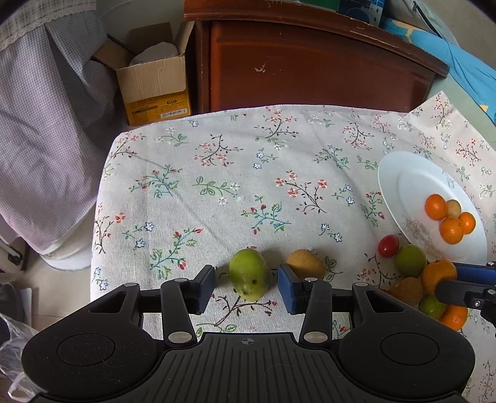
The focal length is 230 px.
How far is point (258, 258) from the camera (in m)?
0.158
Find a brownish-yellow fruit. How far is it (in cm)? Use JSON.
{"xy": [304, 264], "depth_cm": 15.7}
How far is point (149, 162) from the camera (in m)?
0.238
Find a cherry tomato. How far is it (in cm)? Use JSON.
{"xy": [387, 245], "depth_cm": 18.3}
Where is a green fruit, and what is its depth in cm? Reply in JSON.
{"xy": [248, 274], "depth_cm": 15.1}
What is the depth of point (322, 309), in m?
0.078
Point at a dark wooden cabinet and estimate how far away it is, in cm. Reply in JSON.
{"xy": [309, 62], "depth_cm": 26.3}
